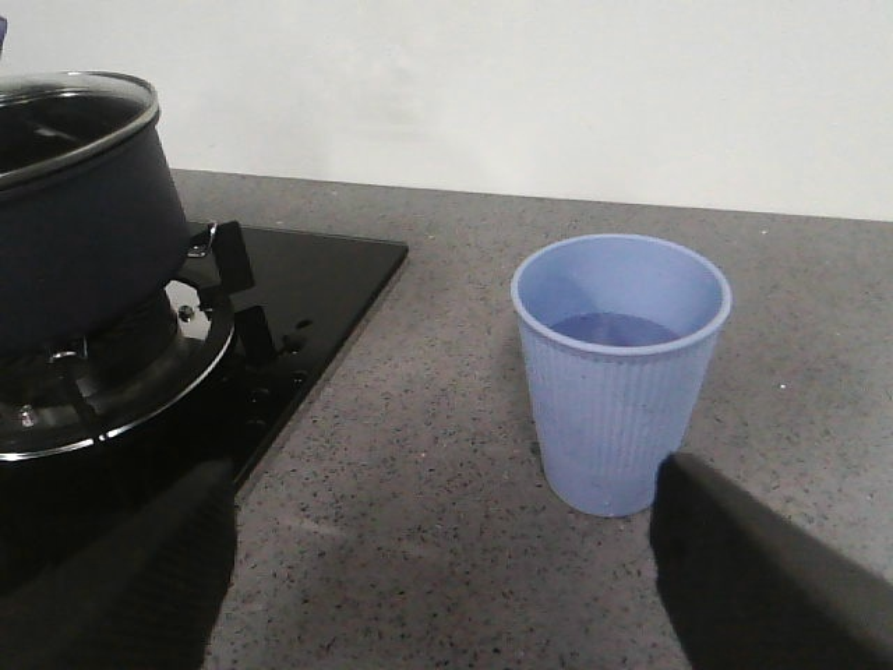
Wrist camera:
To pick up the pale blue ribbed cup, how wide is it across, in inches? No need to be exact.
Answer:
3 inches
how far away is the pale blue ribbed cup from the camera in this shot
(Unit: inches) No need to be exact.
Answer:
10 inches
